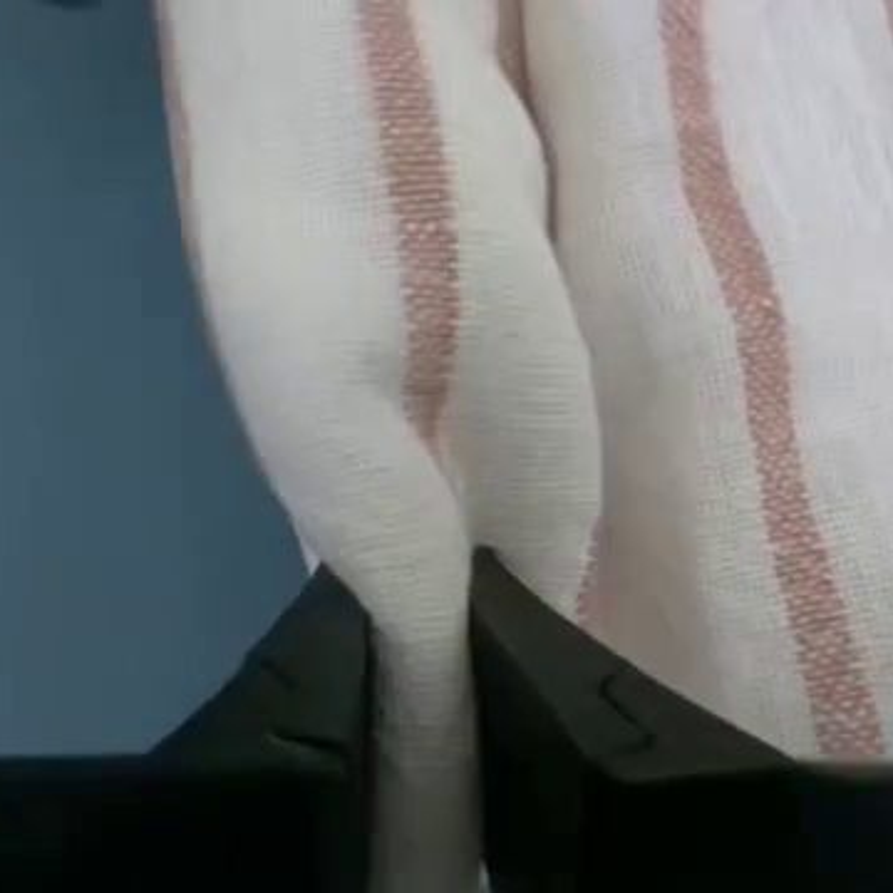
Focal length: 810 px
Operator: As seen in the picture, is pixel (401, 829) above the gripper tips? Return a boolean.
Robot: False.
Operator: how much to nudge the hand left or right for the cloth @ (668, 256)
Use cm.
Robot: Close to 4.2cm right.
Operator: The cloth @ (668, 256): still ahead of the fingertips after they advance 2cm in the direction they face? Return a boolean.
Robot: True
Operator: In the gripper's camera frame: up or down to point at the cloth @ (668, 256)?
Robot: The gripper should go up.
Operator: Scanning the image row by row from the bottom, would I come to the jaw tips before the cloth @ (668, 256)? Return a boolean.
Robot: True.
